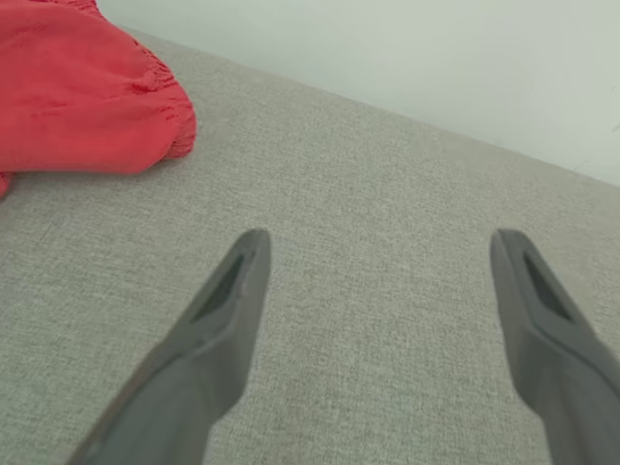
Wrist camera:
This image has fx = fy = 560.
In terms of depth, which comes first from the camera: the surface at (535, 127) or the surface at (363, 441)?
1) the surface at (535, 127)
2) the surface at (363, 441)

2

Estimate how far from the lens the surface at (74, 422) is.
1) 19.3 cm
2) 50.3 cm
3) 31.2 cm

1

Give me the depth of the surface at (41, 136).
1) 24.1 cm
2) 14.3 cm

1

